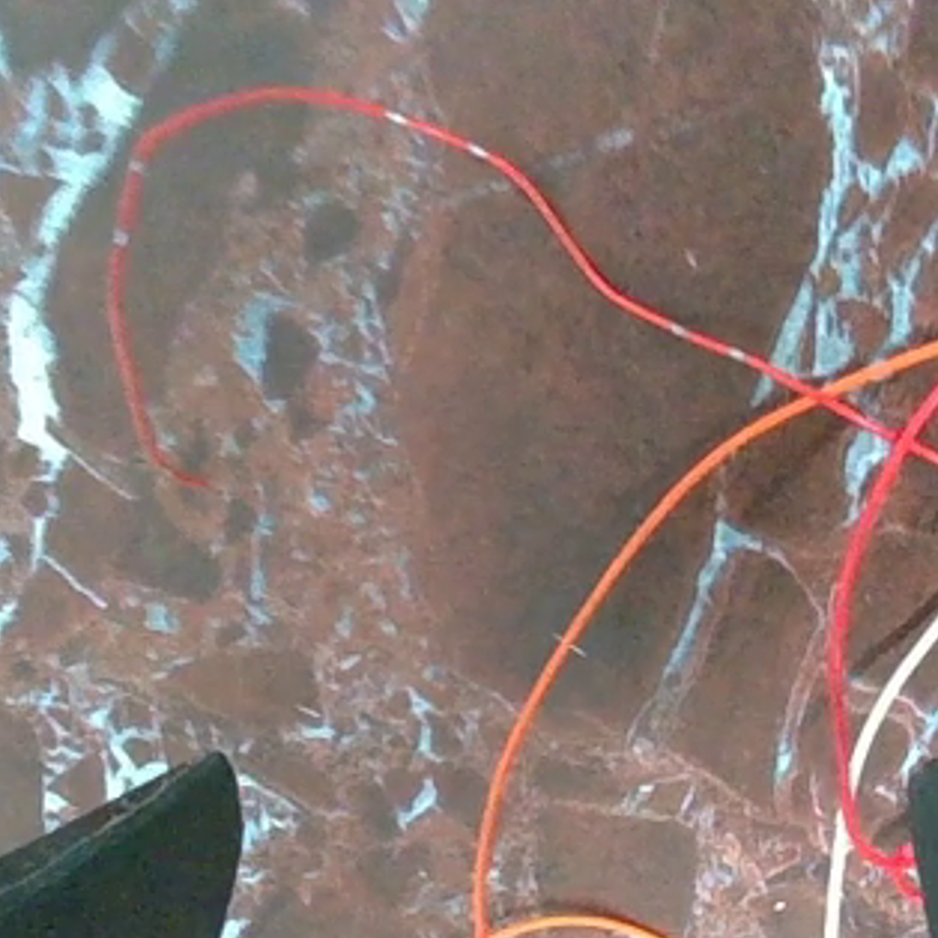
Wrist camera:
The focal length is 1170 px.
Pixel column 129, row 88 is zero millimetres above the work surface.
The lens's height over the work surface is one hundred ninety-nine millimetres.
